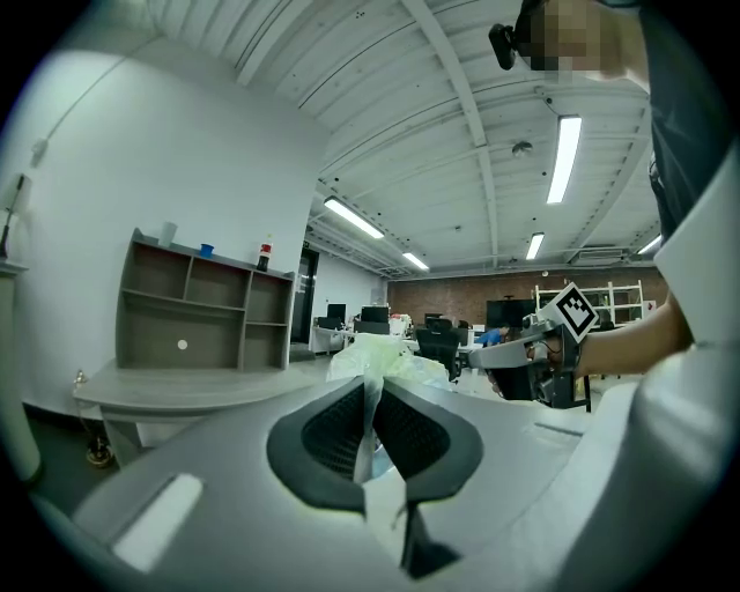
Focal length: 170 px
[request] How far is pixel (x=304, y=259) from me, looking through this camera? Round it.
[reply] roughly 4.2 m
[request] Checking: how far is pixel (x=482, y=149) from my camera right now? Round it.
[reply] roughly 1.2 m
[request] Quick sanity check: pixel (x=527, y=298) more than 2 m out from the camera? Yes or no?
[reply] yes
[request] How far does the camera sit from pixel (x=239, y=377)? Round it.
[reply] roughly 0.7 m
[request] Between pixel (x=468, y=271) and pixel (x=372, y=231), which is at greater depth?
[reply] pixel (x=468, y=271)
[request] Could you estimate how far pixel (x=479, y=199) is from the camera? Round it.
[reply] roughly 2.2 m
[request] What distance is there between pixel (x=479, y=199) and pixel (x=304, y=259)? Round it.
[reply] roughly 3.9 m
